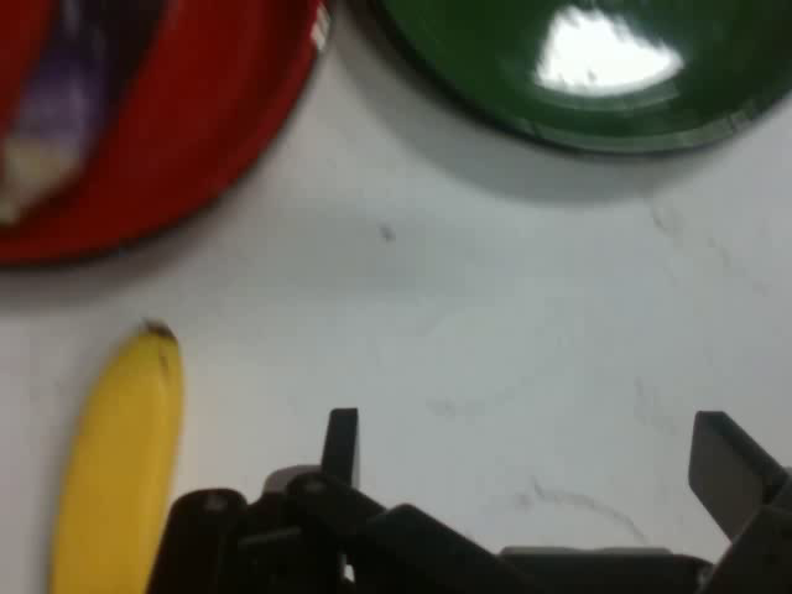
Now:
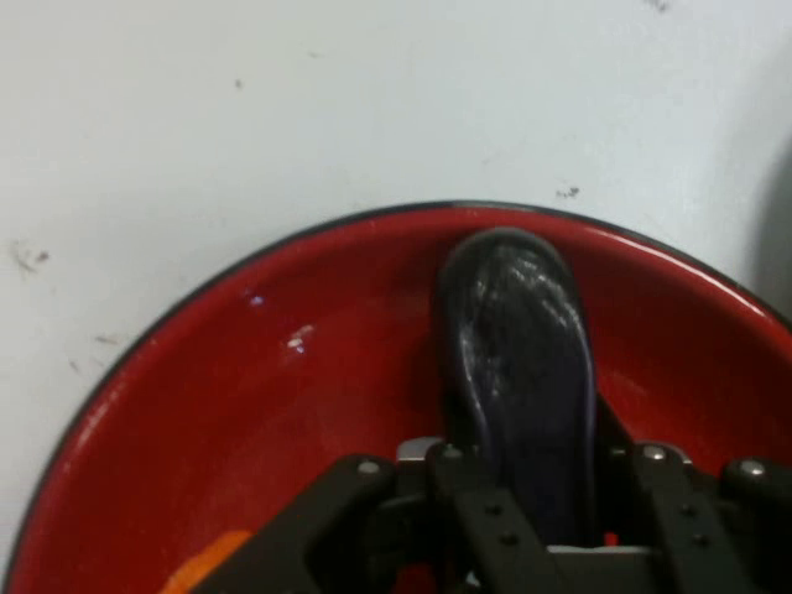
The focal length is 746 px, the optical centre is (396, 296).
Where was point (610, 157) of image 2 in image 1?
out of view
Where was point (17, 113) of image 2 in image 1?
out of view
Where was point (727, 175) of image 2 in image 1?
out of view
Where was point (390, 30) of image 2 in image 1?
out of view
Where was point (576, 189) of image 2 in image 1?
out of view
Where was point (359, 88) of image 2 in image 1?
out of view
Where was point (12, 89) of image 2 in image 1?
out of view
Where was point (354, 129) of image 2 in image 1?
out of view
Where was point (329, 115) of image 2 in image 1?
out of view
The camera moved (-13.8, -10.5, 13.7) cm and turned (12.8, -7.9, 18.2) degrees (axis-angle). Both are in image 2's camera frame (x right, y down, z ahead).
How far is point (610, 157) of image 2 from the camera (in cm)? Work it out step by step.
Match in image 1: out of view, so can't triangulate
Estimated depth ≈ 26.0 cm
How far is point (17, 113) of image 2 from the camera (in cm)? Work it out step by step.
Match in image 1: out of view, so can't triangulate
Estimated depth ≈ 29.5 cm
